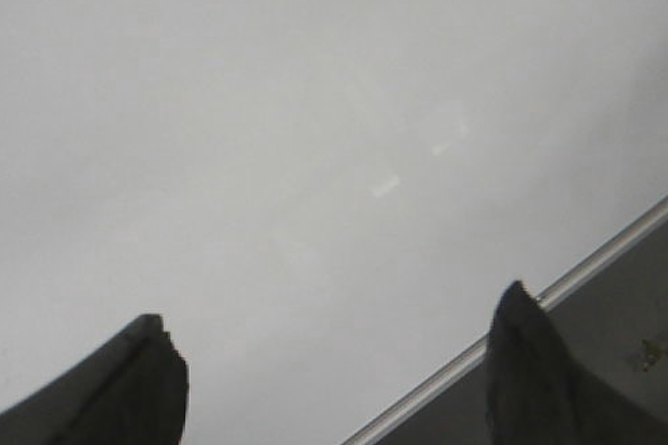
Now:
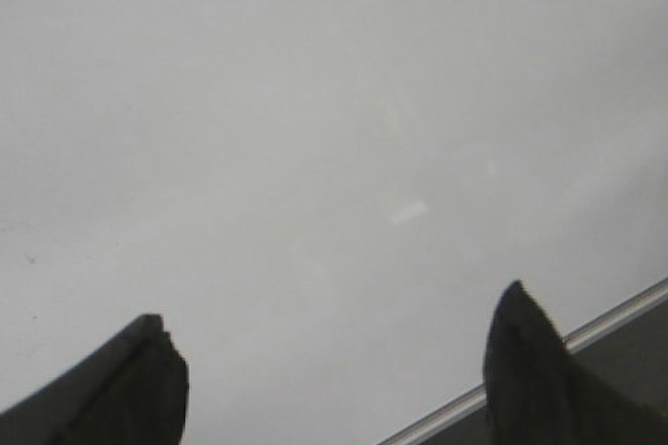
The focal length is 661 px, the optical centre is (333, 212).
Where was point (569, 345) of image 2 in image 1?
[556, 296]
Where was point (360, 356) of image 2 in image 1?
[350, 332]
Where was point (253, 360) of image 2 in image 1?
[244, 349]
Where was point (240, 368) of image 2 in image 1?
[232, 359]
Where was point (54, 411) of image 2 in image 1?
on the gripper
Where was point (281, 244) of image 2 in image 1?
[257, 233]
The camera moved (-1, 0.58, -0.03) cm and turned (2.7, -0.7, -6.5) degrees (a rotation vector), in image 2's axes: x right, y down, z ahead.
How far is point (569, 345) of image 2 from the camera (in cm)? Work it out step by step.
Same point in image 1: (556, 296)
Lens distortion: small
With the camera's turn undone = (556, 296) rotated by (-2.7, 0.7, 6.5) degrees = (554, 354)
Disparity in x = 554 - 569 = -15 px
Pixels from centre = 554 - 333 = 221 px
Depth = (focal length · move right - pixels from centre · move ahead) / disparity = (661 · (-1) - 221 · (-0.03)) / (-15) = (-661 - (-6.63)) / (-15) = -654.37 / (-15) = 43.6 cm
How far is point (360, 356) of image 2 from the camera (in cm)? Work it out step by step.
Same point in image 1: (350, 332)
Lens distortion: small
With the camera's turn undone = (350, 332) rotated by (-2.7, 0.7, 6.5) degrees = (343, 366)
Disparity in x = 343 - 360 = -17 px
Pixels from centre = 343 - 333 = 10 px
Depth = (focal length · move right - pixels from centre · move ahead) / disparity = (661 · (-1) - 10 · (-0.03)) / (-17) = (-661 - (-0.3)) / (-17) = -660.7 / (-17) = 38.9 cm
